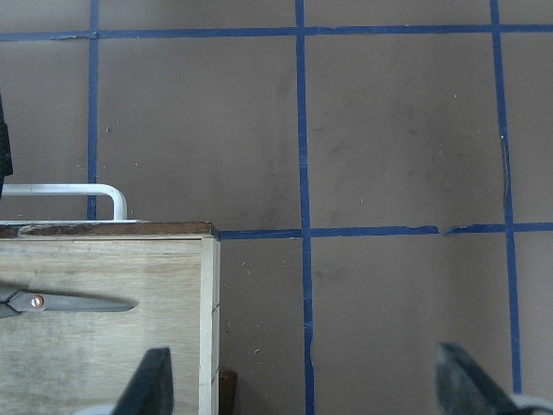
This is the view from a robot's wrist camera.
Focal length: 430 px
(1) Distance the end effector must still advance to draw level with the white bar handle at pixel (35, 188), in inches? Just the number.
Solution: 7.6
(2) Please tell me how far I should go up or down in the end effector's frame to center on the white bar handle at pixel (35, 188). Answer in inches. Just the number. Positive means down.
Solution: -1.8
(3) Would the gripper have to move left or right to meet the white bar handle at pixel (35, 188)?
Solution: left
